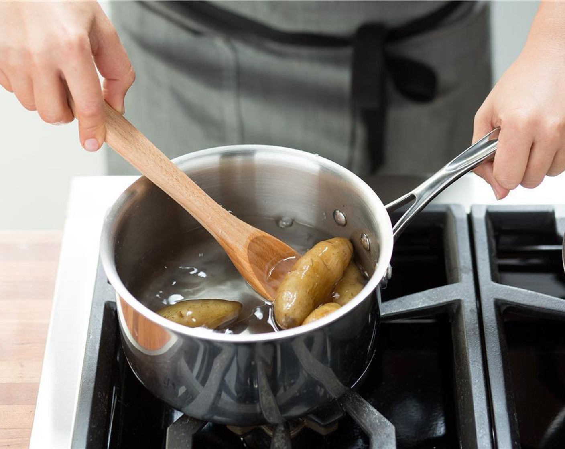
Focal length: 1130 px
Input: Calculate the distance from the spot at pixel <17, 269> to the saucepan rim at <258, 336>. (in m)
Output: 0.268 m
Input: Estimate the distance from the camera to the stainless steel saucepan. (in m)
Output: 0.649 m
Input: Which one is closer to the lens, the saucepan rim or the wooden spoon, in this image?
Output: the saucepan rim
